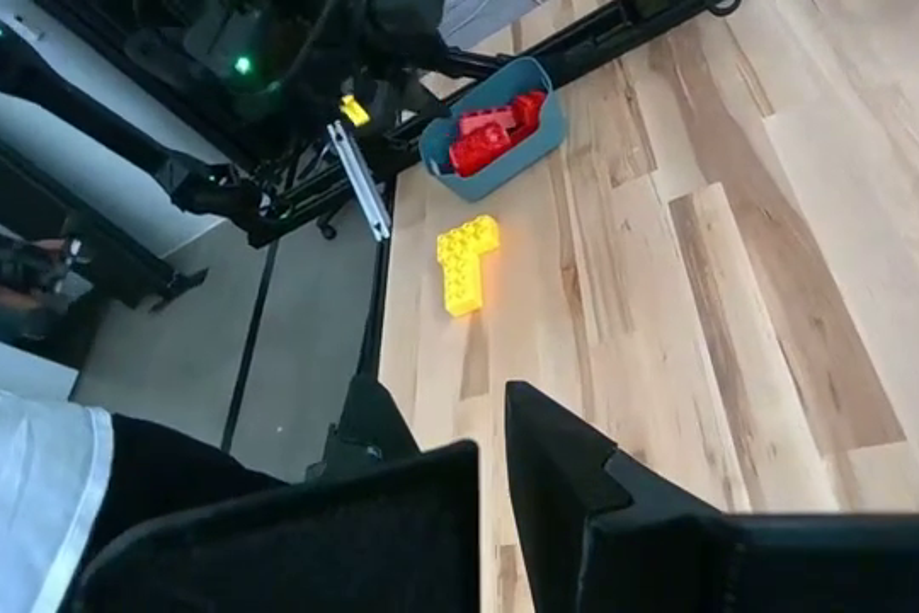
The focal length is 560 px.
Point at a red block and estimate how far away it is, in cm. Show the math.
Position in the image: (477, 150)
Endpoints: (454, 165), (506, 130)
Size in pixels = √((506 − 454)² + (165 − 130)²) = 63 px
True size ≈ 6.5 cm
Depth = focal length × true size / size in pixels = 560 × 6.5 / 63 = 57.8 cm
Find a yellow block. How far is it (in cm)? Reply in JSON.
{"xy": [470, 240], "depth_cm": 56.6}
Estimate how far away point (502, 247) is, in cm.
56.1
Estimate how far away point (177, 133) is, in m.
2.734
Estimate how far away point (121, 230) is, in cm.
309.7
